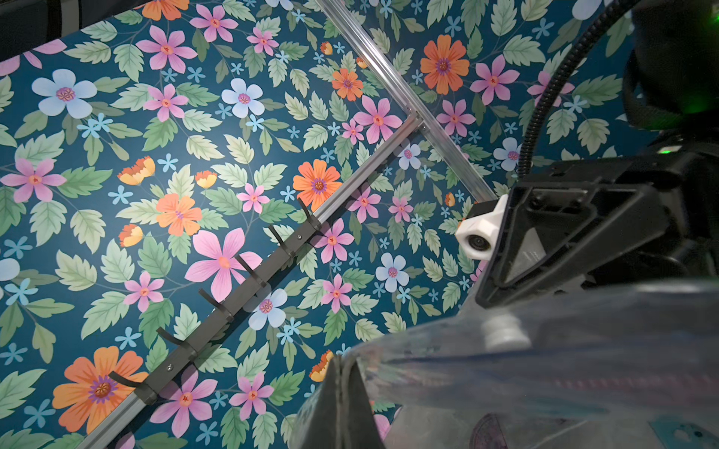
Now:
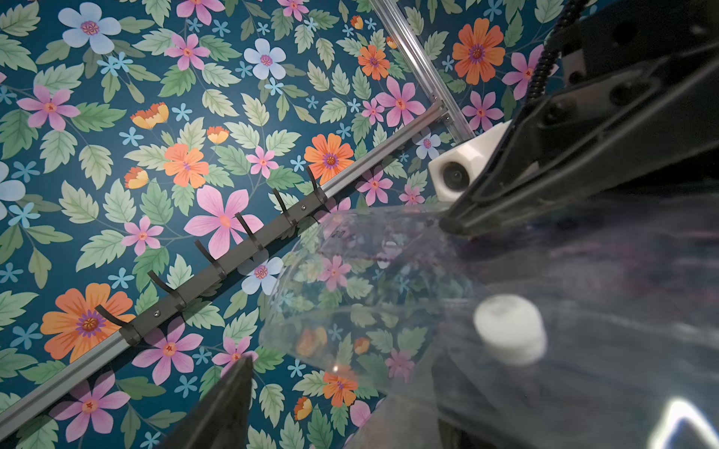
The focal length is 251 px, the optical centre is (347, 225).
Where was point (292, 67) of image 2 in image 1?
[270, 101]
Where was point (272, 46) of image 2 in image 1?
[248, 84]
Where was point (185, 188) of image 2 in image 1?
[181, 236]
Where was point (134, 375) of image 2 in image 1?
[154, 433]
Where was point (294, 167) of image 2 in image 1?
[285, 197]
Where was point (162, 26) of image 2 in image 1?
[137, 81]
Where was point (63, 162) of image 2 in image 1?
[55, 232]
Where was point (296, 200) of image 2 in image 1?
[291, 230]
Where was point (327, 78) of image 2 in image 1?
[305, 106]
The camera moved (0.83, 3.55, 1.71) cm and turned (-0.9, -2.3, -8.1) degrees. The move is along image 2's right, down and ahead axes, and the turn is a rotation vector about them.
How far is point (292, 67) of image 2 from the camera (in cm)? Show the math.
Same point in image 1: (270, 101)
Lens distortion: small, but non-square pixels can throw off triangulation
Depth ≈ 56.6 cm
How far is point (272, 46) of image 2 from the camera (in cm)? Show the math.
Same point in image 1: (248, 84)
Lens distortion: small, but non-square pixels can throw off triangulation
Depth ≈ 55.7 cm
